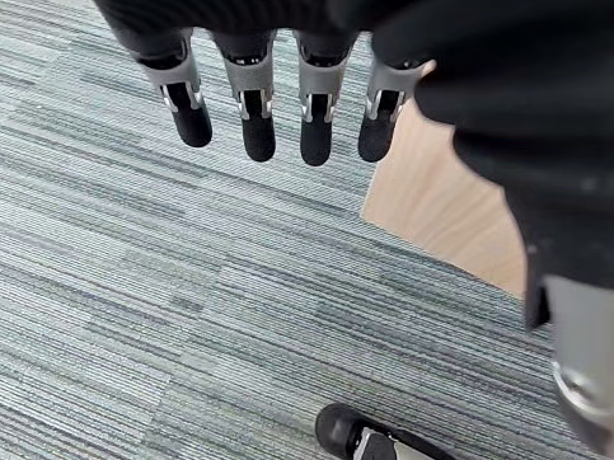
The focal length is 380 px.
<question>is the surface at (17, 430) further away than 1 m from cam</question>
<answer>no</answer>
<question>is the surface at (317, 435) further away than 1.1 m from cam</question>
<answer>no</answer>
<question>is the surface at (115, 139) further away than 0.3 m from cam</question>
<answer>yes</answer>
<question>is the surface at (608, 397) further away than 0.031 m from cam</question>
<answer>yes</answer>
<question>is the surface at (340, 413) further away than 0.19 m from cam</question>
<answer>yes</answer>
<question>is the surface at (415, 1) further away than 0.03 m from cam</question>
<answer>yes</answer>
